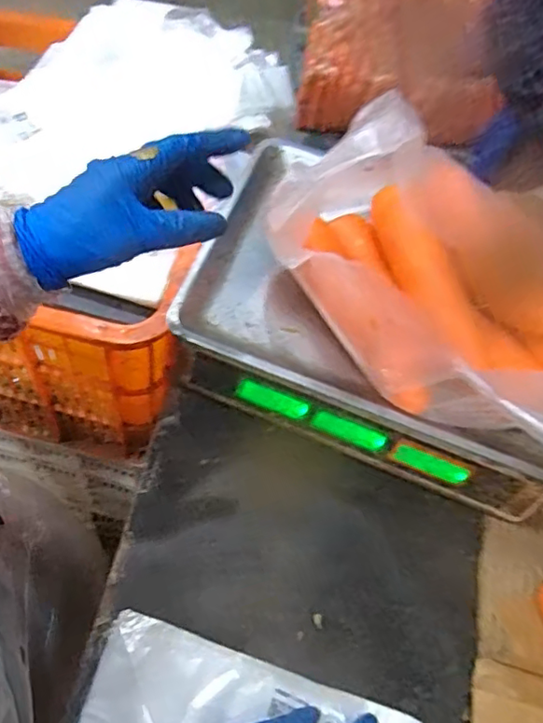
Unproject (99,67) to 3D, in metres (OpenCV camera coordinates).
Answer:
(-0.201, -0.331, 0.631)

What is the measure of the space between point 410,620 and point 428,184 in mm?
344

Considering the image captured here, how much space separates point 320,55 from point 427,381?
66.51 inches

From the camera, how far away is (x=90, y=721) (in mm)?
380

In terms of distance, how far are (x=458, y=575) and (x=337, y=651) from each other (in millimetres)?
122

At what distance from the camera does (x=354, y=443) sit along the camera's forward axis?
20.12 inches

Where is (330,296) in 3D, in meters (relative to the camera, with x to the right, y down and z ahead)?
(0.037, -0.047, 0.453)

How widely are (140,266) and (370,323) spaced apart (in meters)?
0.266

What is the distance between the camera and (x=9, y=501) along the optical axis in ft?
1.671

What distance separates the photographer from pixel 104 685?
1.292 feet

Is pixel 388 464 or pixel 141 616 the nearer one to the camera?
pixel 141 616

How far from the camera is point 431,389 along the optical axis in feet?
1.438

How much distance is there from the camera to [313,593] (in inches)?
18.63

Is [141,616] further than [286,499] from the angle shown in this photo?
No

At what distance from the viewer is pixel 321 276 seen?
1.479ft

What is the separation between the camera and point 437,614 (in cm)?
48.6

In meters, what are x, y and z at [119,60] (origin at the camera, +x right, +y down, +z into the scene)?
(-0.178, -0.338, 0.634)

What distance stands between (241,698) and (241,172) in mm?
466

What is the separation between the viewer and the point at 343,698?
17.01 inches

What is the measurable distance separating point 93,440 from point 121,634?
13.39 inches

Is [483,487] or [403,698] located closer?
[403,698]
